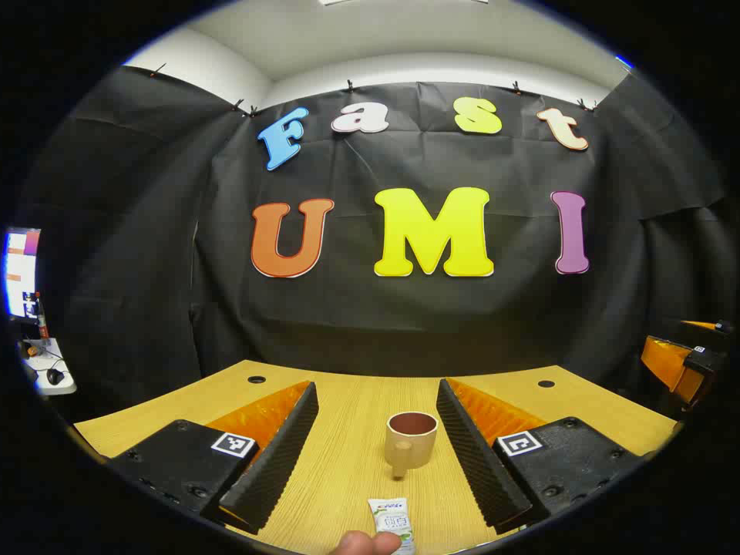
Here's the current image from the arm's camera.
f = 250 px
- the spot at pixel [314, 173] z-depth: 0.826 metres
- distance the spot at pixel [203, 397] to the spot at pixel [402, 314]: 0.607 metres
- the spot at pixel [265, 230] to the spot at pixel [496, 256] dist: 0.783 metres
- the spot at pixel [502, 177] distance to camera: 0.700 metres
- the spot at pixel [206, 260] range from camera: 0.819 metres
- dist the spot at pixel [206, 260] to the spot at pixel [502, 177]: 1.152 metres
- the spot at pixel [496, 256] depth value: 0.679 metres
